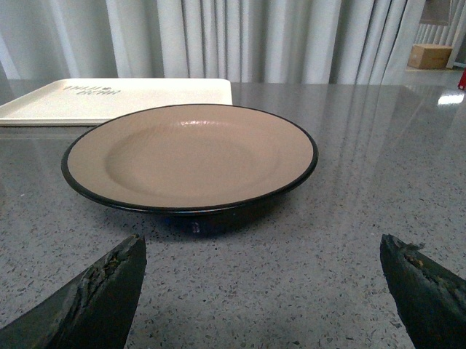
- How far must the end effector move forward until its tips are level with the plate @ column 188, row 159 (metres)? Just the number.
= 0.189
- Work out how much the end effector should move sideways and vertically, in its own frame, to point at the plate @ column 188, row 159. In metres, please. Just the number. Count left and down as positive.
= [0.054, 0.062]
